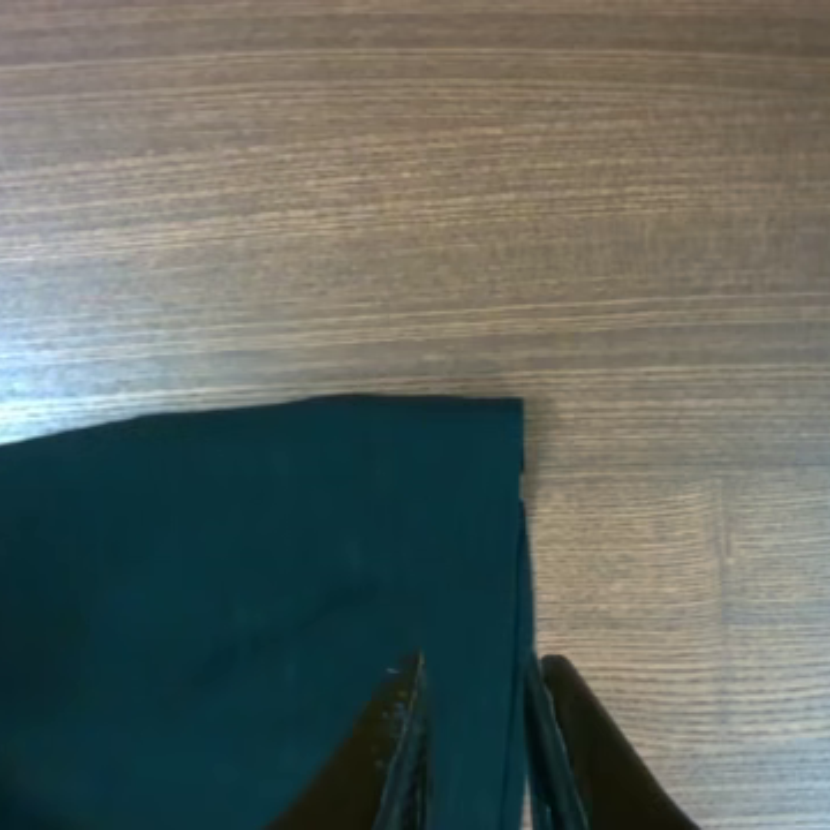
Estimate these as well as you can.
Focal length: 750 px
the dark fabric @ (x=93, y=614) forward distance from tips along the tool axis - 0.15 m
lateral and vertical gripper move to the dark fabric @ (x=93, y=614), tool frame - 0.15 m left / 0.11 m down
